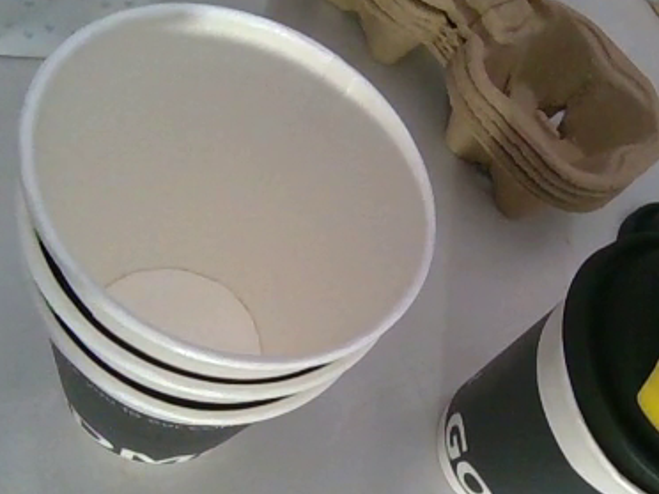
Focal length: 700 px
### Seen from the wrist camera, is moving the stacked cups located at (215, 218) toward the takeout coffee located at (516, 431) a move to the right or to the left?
Right

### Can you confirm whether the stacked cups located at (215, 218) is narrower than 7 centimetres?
No

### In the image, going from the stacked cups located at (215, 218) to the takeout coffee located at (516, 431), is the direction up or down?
Down

